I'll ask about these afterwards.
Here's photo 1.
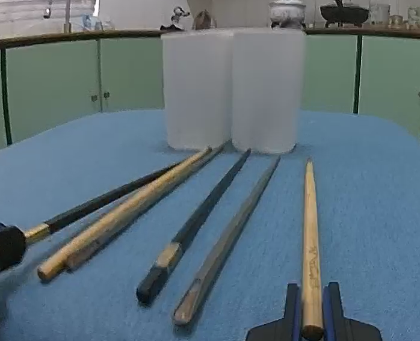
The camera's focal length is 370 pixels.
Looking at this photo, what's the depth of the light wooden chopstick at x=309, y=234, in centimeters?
17
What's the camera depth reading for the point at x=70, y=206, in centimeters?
25
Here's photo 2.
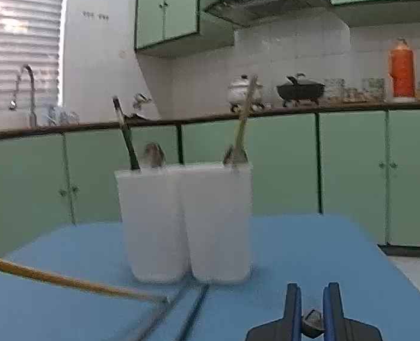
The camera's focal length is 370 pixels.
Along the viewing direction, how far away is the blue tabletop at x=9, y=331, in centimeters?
29
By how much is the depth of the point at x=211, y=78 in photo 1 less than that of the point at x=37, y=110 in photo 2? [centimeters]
175
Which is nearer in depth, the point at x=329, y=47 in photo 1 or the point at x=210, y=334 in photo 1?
point at x=210, y=334 in photo 1
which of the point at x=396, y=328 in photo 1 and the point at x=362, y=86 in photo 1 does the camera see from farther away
point at x=362, y=86 in photo 1
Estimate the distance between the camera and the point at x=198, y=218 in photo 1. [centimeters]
21
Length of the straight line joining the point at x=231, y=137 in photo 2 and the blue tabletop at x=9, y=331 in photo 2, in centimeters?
194
